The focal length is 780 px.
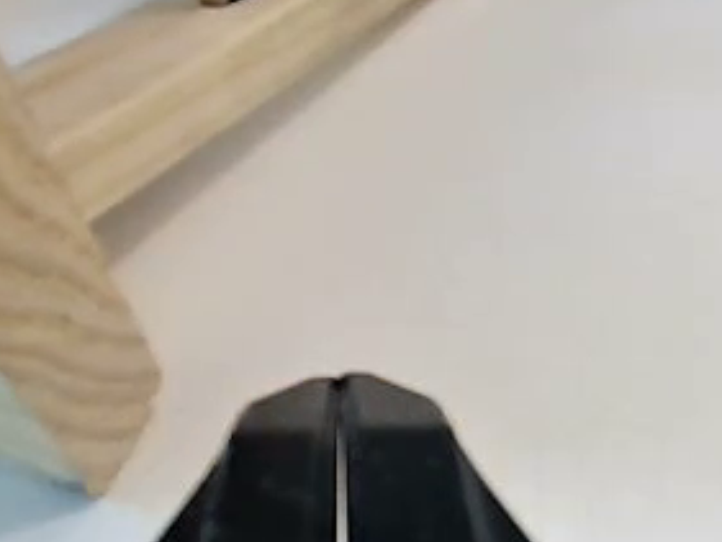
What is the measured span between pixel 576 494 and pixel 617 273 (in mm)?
54

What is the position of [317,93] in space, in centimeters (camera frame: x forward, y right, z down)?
(22.4, -1.2, -4.8)

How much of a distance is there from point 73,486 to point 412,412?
0.258 feet

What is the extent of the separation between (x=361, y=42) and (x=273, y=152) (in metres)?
0.059

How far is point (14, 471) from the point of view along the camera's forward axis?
13.4 centimetres

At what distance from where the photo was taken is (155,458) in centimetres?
13.3

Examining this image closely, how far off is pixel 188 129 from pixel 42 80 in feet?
0.121

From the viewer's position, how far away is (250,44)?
197 millimetres

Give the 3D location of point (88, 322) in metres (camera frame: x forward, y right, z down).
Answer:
(0.124, -0.044, 0.008)

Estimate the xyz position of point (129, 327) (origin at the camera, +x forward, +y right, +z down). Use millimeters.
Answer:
(135, -41, 10)

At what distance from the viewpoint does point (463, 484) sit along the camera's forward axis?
70mm

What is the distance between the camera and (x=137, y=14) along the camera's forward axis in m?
0.213

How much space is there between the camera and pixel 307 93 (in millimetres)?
224

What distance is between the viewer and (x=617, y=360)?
0.472 ft

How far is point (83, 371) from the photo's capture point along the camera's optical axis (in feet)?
0.410

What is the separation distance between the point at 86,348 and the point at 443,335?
66 millimetres

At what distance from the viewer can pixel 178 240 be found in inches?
7.07

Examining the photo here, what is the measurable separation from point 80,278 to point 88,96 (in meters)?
0.068
